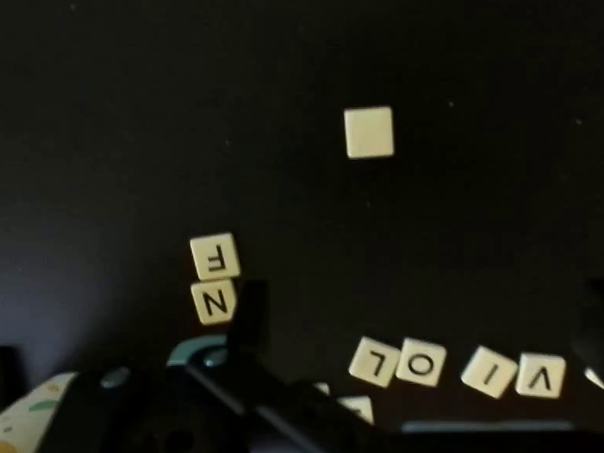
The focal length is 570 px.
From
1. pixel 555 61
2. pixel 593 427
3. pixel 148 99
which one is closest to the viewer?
pixel 555 61

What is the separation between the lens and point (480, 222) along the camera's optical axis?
0.24m

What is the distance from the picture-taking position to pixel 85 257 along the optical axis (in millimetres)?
263

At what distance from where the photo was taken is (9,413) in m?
0.24

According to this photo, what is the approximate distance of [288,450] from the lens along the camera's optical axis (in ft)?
0.30

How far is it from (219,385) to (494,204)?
167 millimetres

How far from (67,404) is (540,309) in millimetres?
208

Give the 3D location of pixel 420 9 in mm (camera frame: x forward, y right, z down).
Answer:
(220, 46, -84)

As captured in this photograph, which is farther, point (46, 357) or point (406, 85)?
point (46, 357)

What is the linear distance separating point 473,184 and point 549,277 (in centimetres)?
5.4

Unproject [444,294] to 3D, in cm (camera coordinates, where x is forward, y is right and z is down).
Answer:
(25.0, 6.3, 3.0)

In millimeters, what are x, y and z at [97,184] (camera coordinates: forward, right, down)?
(253, -89, -18)

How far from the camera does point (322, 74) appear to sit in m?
0.23

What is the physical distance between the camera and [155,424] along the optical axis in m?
0.11

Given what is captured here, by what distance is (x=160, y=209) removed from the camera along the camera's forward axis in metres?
0.25

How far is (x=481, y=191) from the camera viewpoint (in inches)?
9.31

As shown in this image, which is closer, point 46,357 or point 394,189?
point 394,189

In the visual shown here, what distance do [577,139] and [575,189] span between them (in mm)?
21

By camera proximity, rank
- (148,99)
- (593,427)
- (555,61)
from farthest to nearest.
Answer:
1. (593,427)
2. (148,99)
3. (555,61)

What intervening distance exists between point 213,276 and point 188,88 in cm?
8.2

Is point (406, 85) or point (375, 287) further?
point (375, 287)

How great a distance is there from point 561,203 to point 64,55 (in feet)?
0.70

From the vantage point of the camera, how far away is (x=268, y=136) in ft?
0.78
